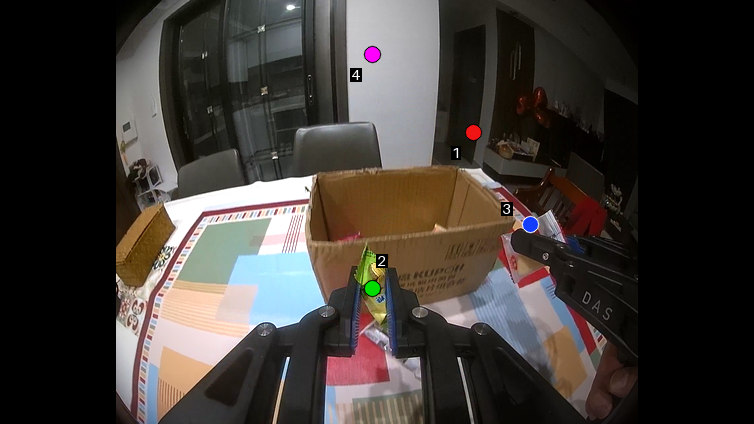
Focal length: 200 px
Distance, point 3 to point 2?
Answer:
128 millimeters
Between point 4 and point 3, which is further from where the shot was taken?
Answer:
Point 4
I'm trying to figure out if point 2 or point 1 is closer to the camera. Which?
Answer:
Point 2
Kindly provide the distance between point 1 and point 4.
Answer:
2071 millimeters
